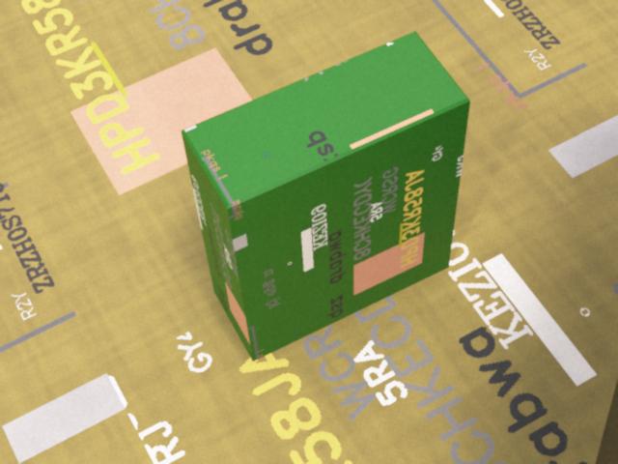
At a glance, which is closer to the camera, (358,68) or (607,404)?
(358,68)

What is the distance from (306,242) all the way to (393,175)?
0.032 meters

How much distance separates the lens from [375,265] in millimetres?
364

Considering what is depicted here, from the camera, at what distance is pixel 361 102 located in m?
0.316

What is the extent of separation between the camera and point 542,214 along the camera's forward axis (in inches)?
15.84

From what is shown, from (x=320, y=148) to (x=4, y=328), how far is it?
14.1cm

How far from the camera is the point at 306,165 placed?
0.305 meters

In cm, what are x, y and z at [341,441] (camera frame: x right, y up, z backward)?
(1.0, -6.6, -35.9)

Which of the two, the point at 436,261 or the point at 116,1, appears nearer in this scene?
the point at 436,261

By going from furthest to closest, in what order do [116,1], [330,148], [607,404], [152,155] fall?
1. [116,1]
2. [152,155]
3. [607,404]
4. [330,148]

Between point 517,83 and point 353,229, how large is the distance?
0.421ft

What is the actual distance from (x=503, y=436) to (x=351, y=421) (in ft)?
0.157

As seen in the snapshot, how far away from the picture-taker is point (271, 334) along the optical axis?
36.6 cm

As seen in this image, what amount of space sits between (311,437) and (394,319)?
50mm

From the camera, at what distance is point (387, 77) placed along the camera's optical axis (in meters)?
0.321

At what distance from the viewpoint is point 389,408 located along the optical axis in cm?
36.4

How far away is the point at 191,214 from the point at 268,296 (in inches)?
2.88

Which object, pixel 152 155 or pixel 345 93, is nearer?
pixel 345 93

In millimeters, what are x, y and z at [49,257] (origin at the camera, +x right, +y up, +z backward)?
(-91, -9, -400)

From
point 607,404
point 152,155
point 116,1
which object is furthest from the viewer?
point 116,1

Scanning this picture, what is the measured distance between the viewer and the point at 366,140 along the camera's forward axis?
0.309 m

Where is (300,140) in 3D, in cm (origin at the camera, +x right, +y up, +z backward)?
(-0.2, 2.5, -31.0)

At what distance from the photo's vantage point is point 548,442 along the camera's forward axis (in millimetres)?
356
